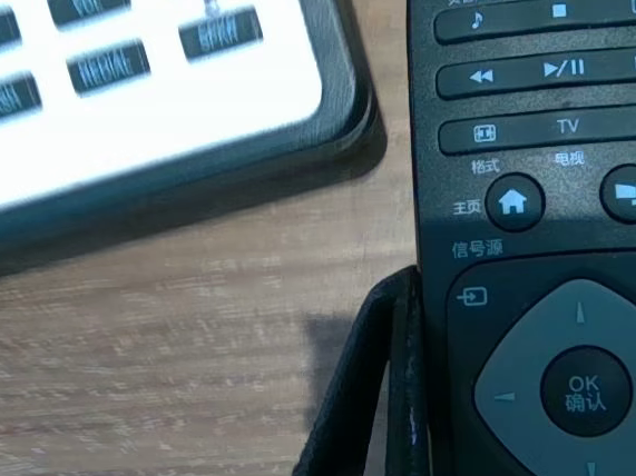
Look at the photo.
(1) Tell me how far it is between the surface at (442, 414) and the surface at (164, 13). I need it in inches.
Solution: 3.9 inches
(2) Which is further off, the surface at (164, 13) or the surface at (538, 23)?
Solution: the surface at (164, 13)
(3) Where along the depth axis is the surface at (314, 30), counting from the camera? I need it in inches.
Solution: 5.8 inches
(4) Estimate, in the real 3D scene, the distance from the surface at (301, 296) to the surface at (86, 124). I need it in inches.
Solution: 2.2 inches
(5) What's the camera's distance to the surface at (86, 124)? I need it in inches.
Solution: 6.0 inches
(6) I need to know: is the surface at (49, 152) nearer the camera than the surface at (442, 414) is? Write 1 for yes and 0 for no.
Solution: 0
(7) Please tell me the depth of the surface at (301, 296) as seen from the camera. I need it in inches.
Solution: 6.3 inches
